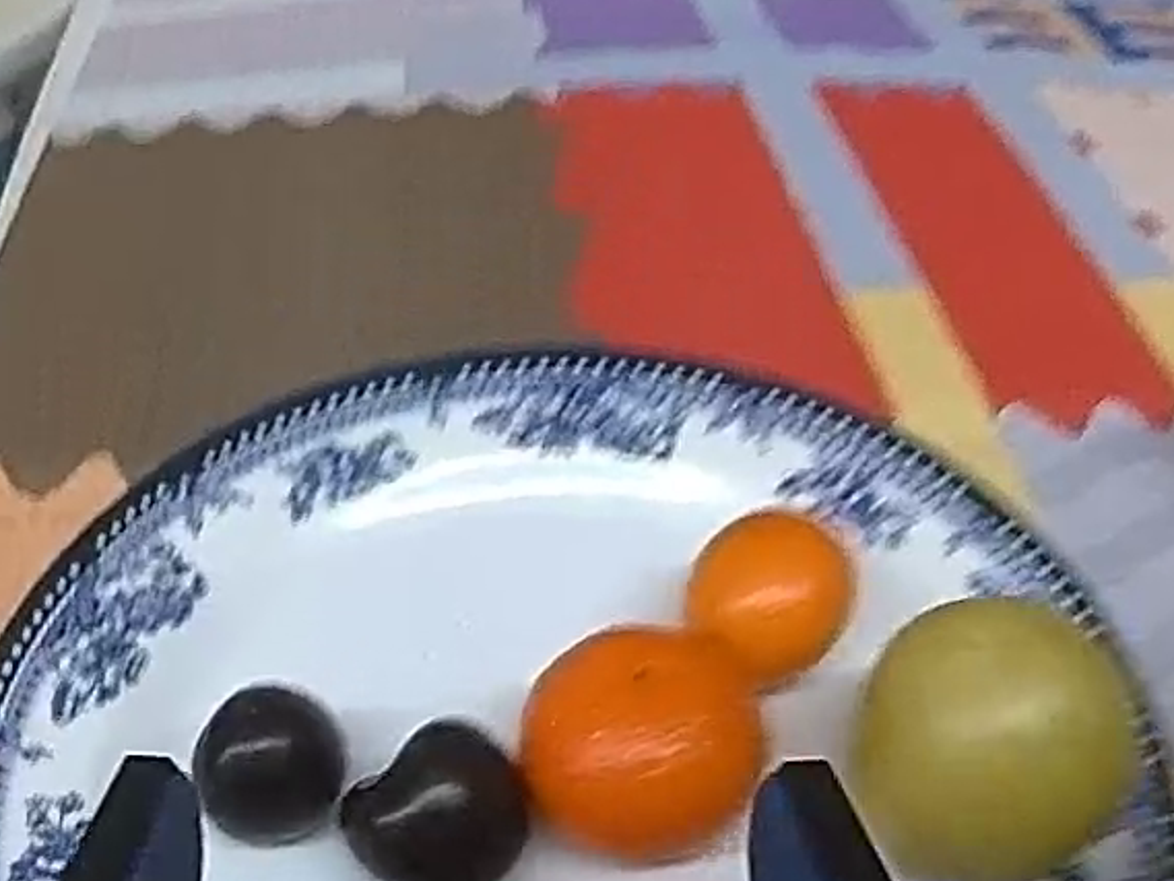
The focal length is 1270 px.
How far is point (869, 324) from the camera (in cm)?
31.5
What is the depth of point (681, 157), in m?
0.375
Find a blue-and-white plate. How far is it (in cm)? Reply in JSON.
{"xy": [58, 716], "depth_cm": 21.9}
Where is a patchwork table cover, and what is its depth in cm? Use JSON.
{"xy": [698, 221], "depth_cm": 35.0}
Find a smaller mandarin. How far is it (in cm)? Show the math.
Position in the image: (770, 593)
Endpoints: (709, 540), (836, 639)
Size in pixels = √((836 - 709)² + (639 - 540)²) = 161 px
True size ≈ 2.9 cm
Distance = focal length · true size / size in pixels = 1270 · 2.9 / 161 = 22.9 cm
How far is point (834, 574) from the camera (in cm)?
22.0
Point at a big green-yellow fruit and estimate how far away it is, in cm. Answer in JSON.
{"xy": [991, 741], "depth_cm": 17.5}
